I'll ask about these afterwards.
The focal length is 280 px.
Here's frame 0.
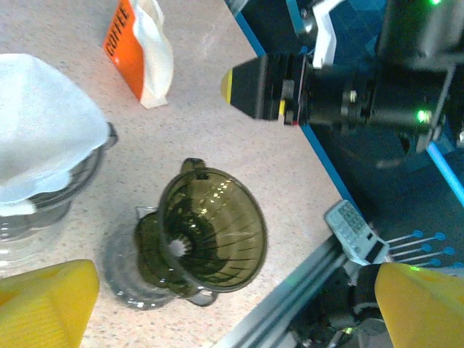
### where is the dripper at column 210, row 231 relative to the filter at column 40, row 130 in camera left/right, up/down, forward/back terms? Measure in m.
Right: 0.120 m, down: 0.091 m, forward: 0.081 m.

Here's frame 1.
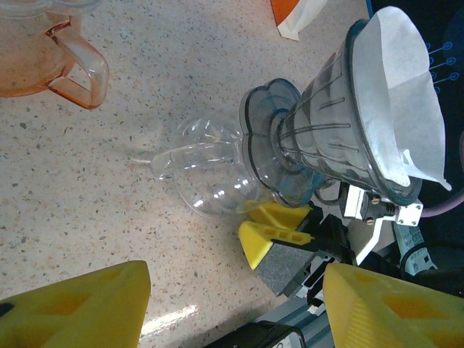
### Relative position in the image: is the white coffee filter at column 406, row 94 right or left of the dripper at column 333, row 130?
Right.

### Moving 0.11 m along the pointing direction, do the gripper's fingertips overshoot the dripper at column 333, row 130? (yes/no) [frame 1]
Yes.

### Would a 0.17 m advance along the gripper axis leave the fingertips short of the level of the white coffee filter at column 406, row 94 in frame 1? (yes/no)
No.

